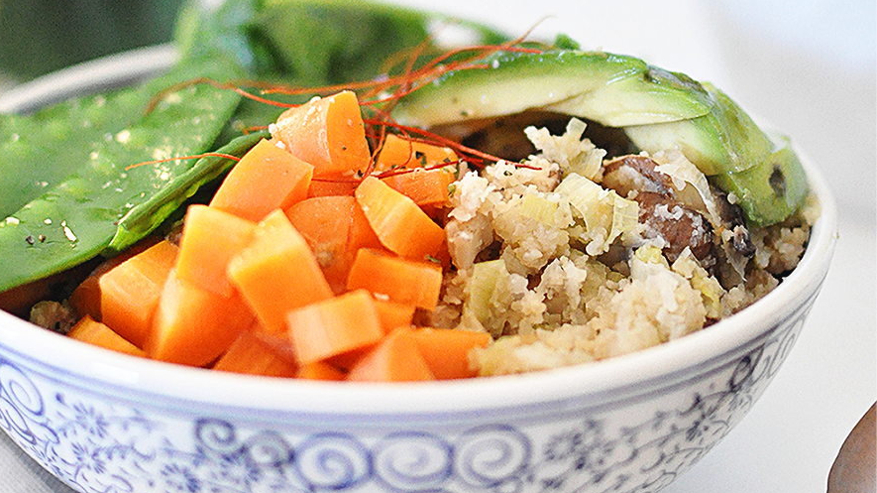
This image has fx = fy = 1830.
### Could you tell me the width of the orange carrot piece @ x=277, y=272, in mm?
15 mm

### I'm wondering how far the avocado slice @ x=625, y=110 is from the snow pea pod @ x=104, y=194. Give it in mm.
98 mm

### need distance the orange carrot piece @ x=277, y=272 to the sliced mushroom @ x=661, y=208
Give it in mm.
72 mm

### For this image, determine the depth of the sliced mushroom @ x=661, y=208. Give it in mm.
320 mm

